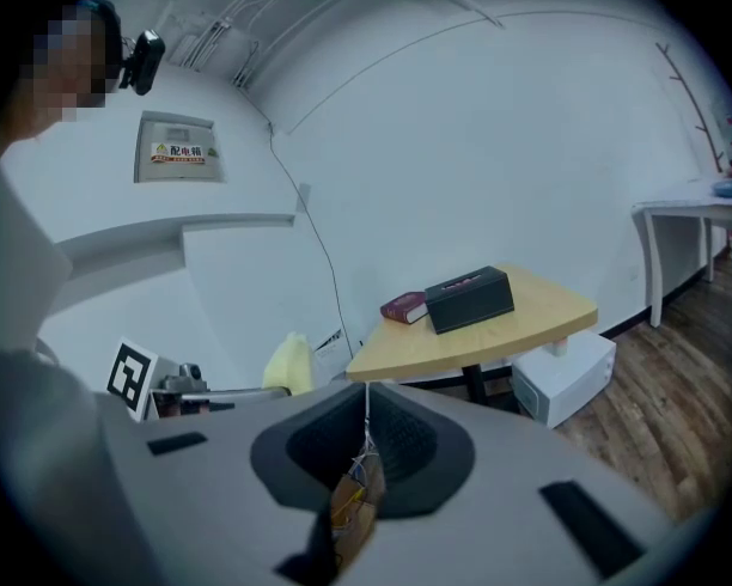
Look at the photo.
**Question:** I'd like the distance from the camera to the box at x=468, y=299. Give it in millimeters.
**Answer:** 378

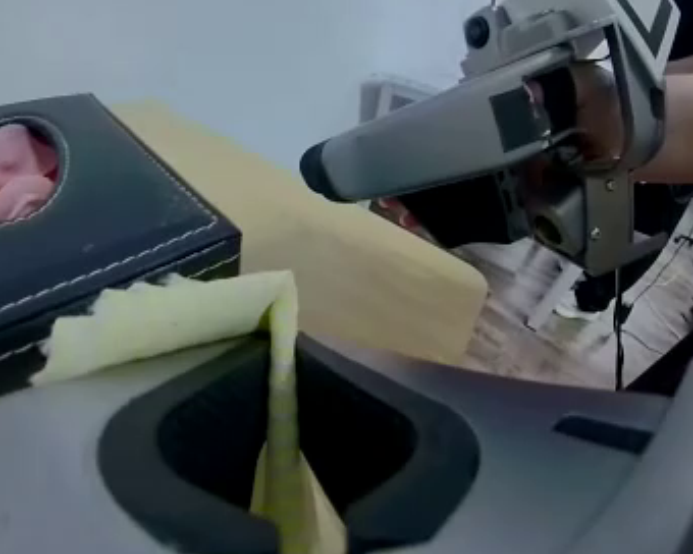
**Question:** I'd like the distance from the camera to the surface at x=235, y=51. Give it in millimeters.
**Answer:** 545

